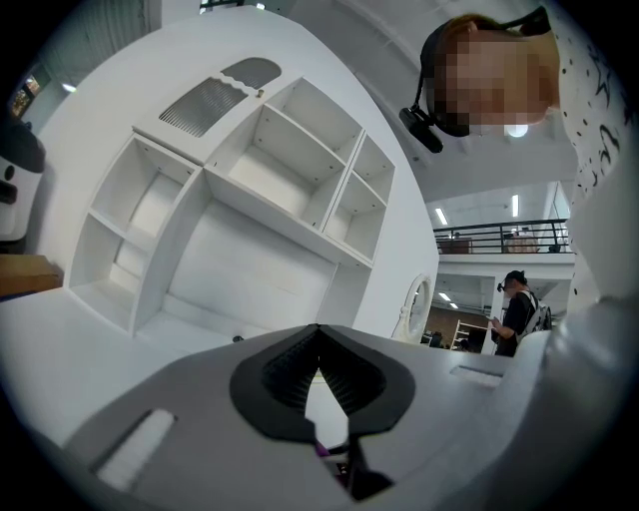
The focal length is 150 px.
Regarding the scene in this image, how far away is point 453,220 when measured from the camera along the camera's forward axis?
4108 millimetres

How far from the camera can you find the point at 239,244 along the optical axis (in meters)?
0.584

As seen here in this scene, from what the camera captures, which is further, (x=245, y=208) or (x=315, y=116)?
(x=315, y=116)

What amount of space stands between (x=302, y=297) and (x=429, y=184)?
5.393 metres

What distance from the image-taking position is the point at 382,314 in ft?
3.496

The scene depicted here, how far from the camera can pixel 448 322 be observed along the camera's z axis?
542.1 cm

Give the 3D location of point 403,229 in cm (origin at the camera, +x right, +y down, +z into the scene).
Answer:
(75.5, -21.0, 122.9)

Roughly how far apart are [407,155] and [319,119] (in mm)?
4679

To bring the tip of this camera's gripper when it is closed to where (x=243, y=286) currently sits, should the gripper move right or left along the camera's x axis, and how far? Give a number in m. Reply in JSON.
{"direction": "left", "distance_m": 0.327}

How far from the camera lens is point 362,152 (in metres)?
0.740

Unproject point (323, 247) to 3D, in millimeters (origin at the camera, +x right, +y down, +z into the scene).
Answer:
(20, -23, 599)

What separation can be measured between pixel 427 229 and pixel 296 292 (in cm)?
178.2

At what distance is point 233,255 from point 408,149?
527.1 centimetres

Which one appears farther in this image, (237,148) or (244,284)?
(244,284)

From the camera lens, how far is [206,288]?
511 mm

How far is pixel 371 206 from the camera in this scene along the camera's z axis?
2.395ft

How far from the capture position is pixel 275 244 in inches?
26.13

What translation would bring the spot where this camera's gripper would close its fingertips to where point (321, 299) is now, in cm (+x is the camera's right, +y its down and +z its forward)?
(0.9, 20.0, 67.5)

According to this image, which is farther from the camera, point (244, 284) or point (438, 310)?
point (438, 310)

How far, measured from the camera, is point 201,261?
1.659 ft

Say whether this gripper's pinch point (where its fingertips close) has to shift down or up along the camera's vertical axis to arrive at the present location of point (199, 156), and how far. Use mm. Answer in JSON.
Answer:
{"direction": "up", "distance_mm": 301}

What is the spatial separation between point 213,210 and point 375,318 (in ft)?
3.858

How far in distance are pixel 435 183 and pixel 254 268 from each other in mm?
5513

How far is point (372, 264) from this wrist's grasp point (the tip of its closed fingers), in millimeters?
556

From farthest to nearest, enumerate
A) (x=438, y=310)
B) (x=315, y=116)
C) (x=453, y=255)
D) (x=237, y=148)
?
(x=438, y=310), (x=453, y=255), (x=315, y=116), (x=237, y=148)

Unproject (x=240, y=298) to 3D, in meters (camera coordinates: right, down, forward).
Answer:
(-0.332, 0.196, 0.580)

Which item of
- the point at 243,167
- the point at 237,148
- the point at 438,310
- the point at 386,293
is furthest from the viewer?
the point at 438,310
